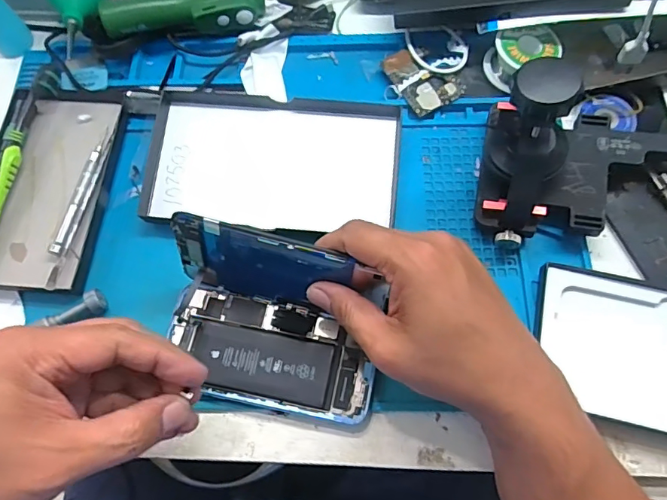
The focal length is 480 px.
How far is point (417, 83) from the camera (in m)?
0.404
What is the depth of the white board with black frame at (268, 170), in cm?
38.7
